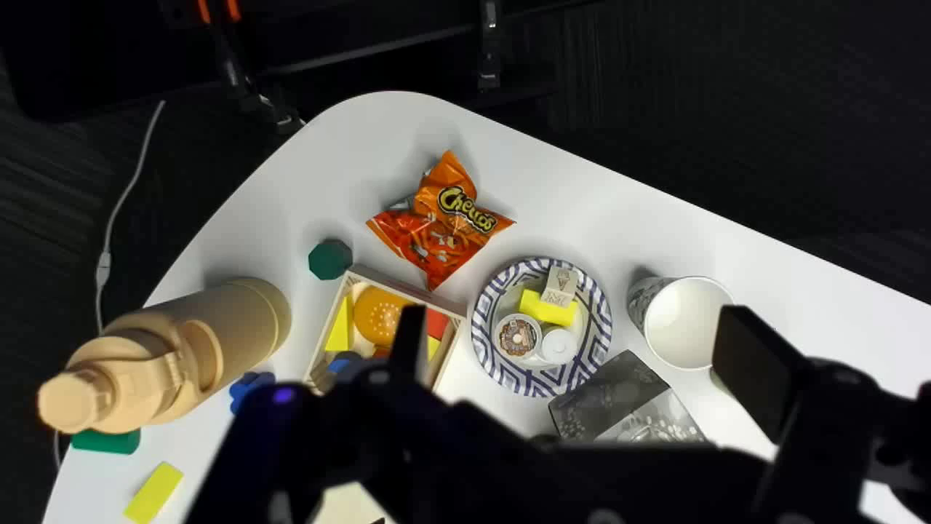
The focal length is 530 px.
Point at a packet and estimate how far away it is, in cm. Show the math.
Pixel: (441, 222)
Edges: (400, 257), (476, 190)
Apparent span = sqrt((476 - 400)^2 + (257 - 190)^2) = 101 px
Physical span ≈ 10.9 cm
Distance = focal length * physical span / apparent span = 530 * 10.9 / 101 = 57.2 cm
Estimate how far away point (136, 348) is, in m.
0.402
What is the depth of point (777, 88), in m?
1.252
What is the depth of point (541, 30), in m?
1.231
